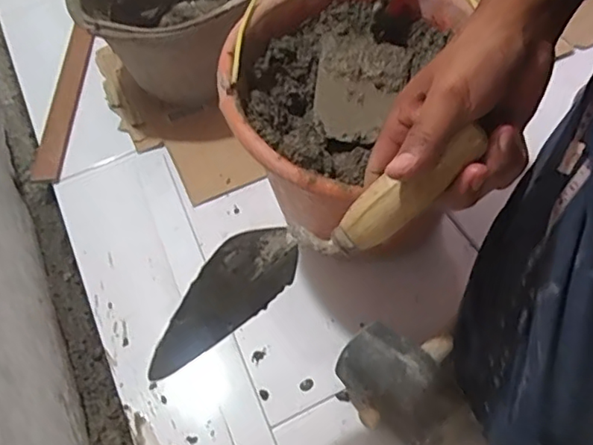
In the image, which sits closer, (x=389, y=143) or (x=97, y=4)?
(x=389, y=143)

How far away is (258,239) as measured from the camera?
15.14 inches

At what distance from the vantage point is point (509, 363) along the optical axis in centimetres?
43.3

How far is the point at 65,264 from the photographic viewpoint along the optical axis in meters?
0.698

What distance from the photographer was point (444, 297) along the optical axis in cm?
59.8

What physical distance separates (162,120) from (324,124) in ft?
1.044

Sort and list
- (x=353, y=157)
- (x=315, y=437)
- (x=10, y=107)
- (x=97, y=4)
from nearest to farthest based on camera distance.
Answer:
1. (x=353, y=157)
2. (x=315, y=437)
3. (x=97, y=4)
4. (x=10, y=107)

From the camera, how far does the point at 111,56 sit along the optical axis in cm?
87.2

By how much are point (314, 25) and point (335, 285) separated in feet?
0.914

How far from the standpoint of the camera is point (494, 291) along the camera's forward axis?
469 millimetres

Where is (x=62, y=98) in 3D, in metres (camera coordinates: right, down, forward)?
(-0.327, -0.172, 0.801)

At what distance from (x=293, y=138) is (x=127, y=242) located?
301 millimetres

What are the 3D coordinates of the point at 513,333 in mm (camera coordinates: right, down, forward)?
(165, 84, 436)

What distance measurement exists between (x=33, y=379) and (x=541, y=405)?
1.332 ft

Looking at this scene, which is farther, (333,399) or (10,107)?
(10,107)

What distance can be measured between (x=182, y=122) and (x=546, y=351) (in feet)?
1.785

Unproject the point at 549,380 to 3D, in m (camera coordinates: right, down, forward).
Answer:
(0.176, 0.110, 0.401)

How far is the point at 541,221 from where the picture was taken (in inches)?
16.77

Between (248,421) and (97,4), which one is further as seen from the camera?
(97,4)

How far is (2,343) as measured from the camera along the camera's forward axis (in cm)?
45.4

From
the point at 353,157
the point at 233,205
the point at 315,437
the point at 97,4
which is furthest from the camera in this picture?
the point at 97,4

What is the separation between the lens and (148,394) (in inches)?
22.10

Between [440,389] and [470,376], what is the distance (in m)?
0.035
